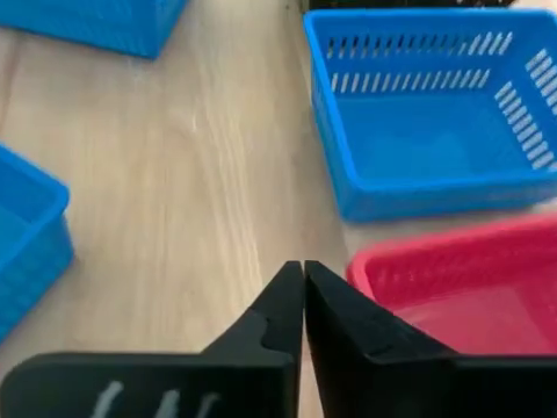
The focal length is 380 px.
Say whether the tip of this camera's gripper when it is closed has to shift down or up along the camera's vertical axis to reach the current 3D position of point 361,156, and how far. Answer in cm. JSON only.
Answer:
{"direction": "up", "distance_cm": 5.0}

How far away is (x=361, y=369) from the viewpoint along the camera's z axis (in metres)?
0.060

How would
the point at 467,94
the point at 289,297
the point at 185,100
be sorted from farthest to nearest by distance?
1. the point at 467,94
2. the point at 185,100
3. the point at 289,297

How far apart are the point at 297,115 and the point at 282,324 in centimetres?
19.2

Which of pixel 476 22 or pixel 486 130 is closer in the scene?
pixel 476 22

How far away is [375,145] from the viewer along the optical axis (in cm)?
23.2

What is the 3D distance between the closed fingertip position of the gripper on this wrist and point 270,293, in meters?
0.030

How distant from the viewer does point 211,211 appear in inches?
7.94

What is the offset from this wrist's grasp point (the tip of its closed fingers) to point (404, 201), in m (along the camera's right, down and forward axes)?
(0.051, -0.022, 0.065)

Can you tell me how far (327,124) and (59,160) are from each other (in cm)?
14.8

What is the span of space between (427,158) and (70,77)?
22.9 centimetres

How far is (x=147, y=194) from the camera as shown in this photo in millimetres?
202

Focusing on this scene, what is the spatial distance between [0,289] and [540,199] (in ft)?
0.831

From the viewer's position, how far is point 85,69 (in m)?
0.239

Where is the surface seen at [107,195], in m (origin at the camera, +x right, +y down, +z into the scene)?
(-0.092, -0.007, 0.199)

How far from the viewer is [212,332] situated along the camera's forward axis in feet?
0.567

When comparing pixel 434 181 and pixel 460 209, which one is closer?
pixel 434 181

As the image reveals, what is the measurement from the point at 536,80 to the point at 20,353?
0.311 metres

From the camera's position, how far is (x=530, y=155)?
0.773ft

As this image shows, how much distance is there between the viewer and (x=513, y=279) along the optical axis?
0.193 metres

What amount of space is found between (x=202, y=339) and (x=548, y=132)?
227 mm

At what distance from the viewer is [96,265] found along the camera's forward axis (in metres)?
0.181

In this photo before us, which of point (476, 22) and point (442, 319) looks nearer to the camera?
point (442, 319)

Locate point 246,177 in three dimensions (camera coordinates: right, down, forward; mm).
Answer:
(-18, -18, 214)

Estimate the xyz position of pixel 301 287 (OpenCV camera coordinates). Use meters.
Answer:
(0.005, 0.018, 0.085)

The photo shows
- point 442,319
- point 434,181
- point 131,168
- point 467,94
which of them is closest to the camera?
point 434,181

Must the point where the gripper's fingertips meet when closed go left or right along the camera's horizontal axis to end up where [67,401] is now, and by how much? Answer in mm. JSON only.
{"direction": "left", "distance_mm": 27}
